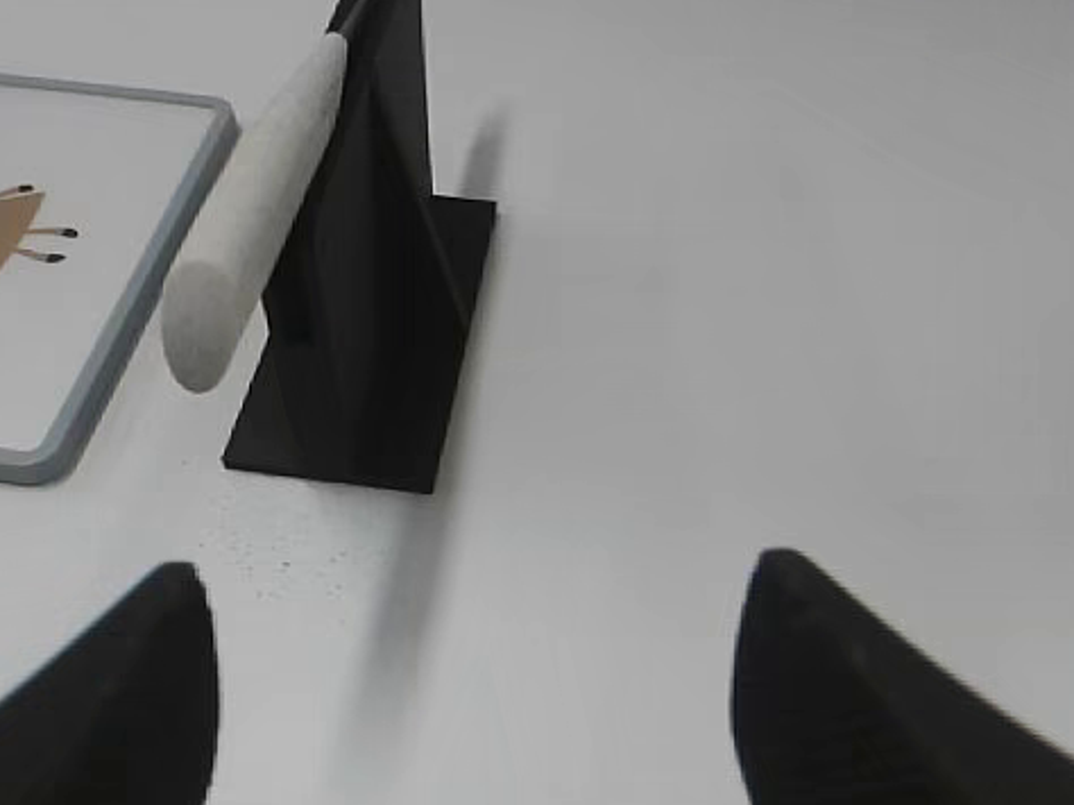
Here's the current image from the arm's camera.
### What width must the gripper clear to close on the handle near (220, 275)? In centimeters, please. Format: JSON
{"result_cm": 2.1}

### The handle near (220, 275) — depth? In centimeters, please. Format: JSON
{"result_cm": 26.0}

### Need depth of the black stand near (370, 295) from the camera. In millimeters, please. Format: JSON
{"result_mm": 383}

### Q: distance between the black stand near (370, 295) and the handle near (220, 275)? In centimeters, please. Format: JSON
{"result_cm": 12.5}

